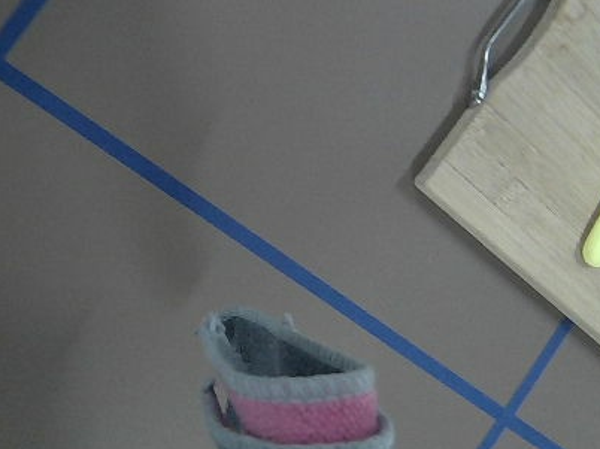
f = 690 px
The spot at <561, 15> is how far from the camera (centimeters)? Digits only. -> 44.3
From the camera, how far is the spot at <411, 322> (centimeters)? Digits only. -> 44.8
Camera-to-spot at <151, 255> range (centimeters)? Digits only. -> 39.5
Depth comparison between the spot at <564, 132> and the spot at <199, 3>: which is farther? -> spot at <564, 132>
i need the depth for the spot at <203, 88>
(Unit: centimeters) Digits only. -> 39.2
